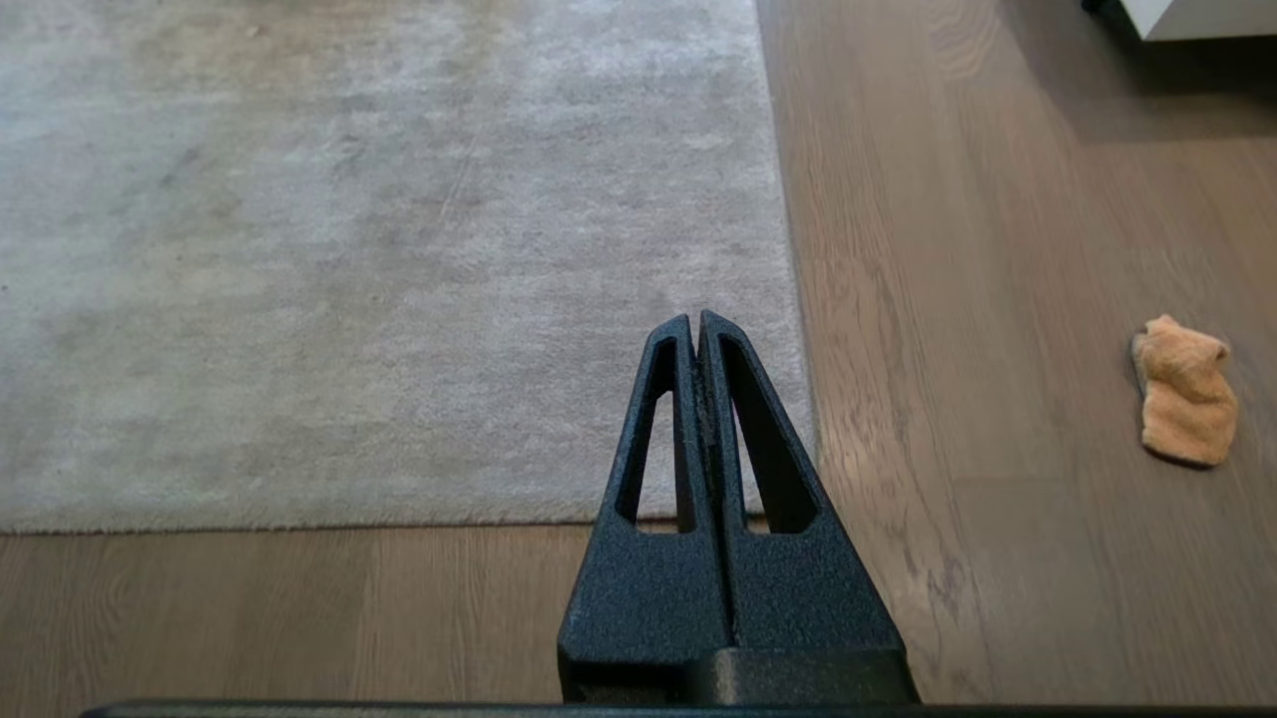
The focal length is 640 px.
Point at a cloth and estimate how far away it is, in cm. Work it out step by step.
Position in the image: (1185, 392)
Opposite edges: (1179, 323), (1194, 463)
Apparent size = √((1194 − 1179)² + (463 − 323)²) = 141 px
Real size ≈ 15.6 cm
Depth = focal length × real size ÷ apparent size = 640 × 15.6 ÷ 141 = 70.8 cm
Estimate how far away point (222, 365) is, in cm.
79.6
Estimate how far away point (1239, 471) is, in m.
0.692
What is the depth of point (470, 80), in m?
1.001
